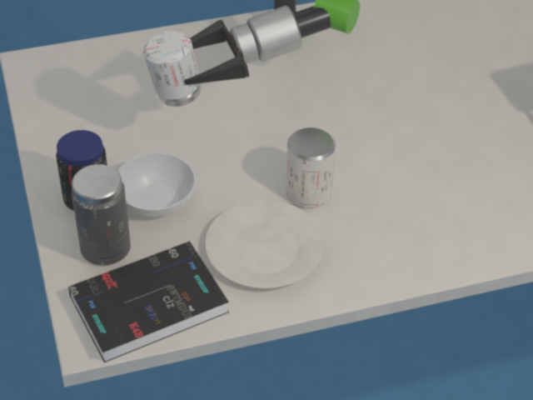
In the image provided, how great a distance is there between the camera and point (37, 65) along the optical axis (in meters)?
1.97

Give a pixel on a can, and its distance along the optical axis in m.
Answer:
(310,167), 1.669 m

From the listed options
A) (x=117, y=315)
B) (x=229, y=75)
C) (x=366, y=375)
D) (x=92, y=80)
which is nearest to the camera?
(x=117, y=315)

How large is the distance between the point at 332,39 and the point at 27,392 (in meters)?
1.07

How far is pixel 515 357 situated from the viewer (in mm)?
2560

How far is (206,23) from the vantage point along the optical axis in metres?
2.06

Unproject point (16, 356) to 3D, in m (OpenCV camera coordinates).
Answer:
(-0.573, 0.358, 2.540)

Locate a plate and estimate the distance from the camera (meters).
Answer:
(264,243), 1.678 meters

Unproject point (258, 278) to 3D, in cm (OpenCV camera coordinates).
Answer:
(-1.2, 11.5, 162.1)

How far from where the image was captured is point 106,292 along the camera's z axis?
5.188 feet

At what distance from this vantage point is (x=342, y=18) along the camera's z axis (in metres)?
1.69

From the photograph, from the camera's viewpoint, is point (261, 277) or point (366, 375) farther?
point (366, 375)

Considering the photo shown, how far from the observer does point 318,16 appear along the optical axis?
1694 millimetres

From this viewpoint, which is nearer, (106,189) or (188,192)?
(106,189)

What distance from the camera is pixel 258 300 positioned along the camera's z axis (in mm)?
1607

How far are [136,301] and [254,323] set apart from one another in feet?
0.56

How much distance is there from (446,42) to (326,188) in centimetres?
48.5

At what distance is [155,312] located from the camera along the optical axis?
1558 millimetres

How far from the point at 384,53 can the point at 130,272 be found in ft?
2.24
